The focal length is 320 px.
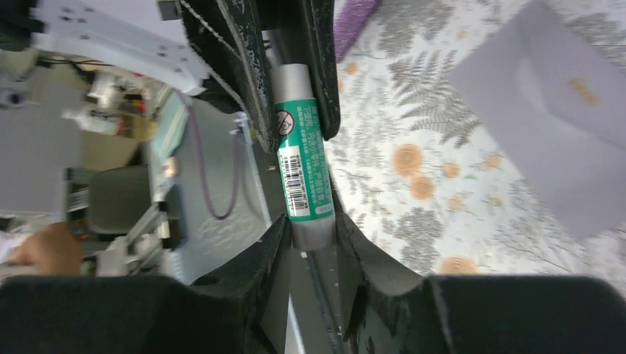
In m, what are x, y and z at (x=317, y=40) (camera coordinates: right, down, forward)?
(0.001, -0.053, 0.120)

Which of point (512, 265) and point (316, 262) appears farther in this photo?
point (316, 262)

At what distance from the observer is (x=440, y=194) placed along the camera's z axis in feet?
1.20

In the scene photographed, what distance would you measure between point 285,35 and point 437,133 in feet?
0.92

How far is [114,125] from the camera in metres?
0.92

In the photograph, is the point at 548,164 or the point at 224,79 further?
the point at 548,164

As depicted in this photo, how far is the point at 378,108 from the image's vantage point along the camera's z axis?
17.31 inches

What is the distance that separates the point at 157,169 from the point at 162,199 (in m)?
0.11

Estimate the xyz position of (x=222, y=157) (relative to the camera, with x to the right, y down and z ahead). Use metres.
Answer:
(-0.205, -0.051, 0.699)

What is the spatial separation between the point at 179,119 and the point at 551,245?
0.85 m

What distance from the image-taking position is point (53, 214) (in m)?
1.98

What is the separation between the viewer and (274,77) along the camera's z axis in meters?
0.12

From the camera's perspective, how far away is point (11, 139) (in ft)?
6.35

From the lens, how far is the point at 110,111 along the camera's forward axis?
3.059 feet

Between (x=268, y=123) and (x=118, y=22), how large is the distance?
416 mm

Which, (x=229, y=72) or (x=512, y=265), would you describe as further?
(x=512, y=265)

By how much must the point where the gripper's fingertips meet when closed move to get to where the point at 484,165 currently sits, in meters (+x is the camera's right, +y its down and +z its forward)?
(0.180, -0.034, 0.189)

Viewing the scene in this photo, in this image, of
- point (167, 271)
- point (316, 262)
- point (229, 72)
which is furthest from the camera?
point (167, 271)

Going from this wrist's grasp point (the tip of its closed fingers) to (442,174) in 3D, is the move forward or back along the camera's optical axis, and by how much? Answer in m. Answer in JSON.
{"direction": "forward", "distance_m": 0.218}

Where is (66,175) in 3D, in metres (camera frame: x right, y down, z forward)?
(-1.633, -0.031, 2.063)

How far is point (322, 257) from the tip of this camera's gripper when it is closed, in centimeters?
33.5

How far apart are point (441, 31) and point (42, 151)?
2.51 m

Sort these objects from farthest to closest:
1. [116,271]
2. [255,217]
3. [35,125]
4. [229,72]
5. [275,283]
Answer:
1. [35,125]
2. [116,271]
3. [255,217]
4. [229,72]
5. [275,283]

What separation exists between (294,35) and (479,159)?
280 mm

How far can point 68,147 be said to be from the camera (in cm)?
212.2

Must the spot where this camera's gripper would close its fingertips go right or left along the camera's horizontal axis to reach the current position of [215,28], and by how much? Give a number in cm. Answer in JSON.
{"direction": "left", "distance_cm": 4.1}

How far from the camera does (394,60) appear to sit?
43.1 cm
